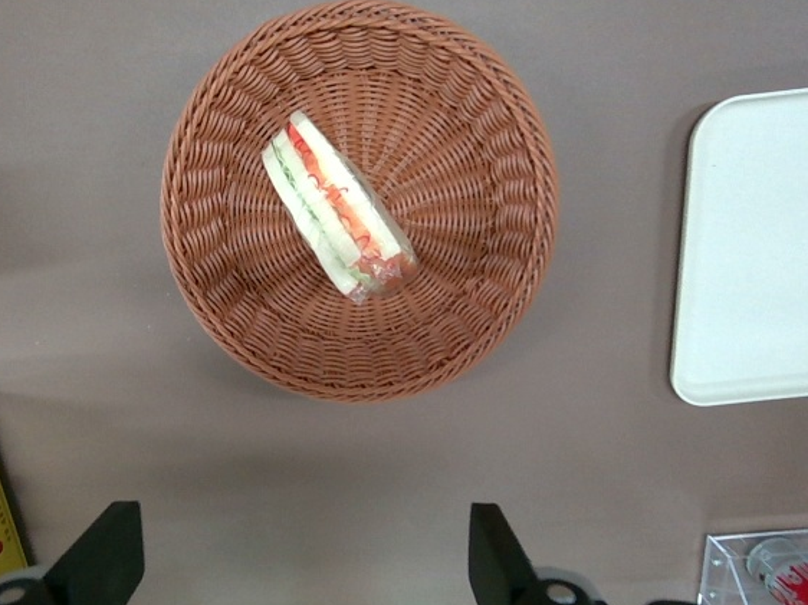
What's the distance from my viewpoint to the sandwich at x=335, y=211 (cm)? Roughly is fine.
roughly 36 centimeters
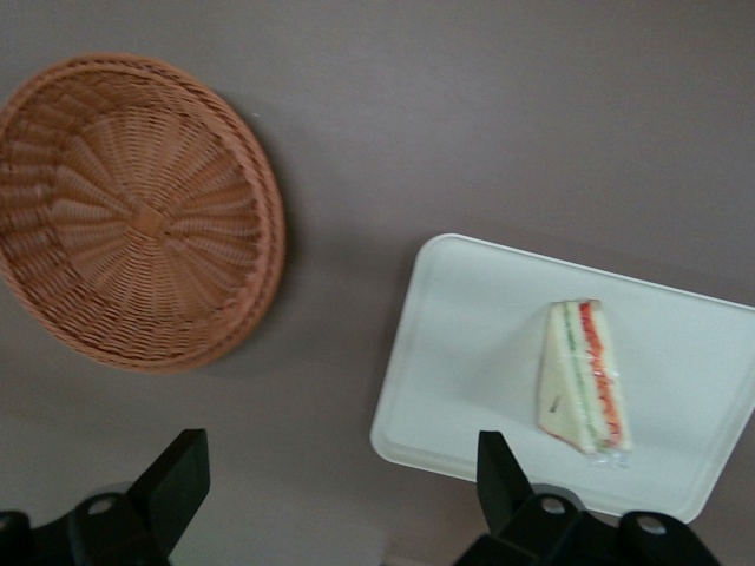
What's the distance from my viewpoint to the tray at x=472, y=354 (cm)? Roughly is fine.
roughly 49 centimeters
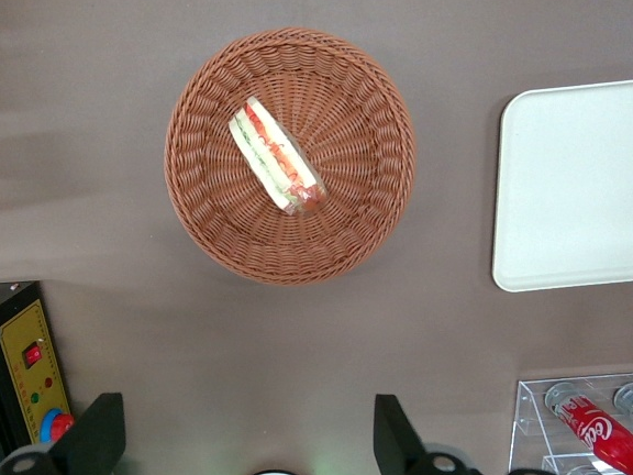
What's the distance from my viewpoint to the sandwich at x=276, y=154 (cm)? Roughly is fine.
roughly 45 centimeters
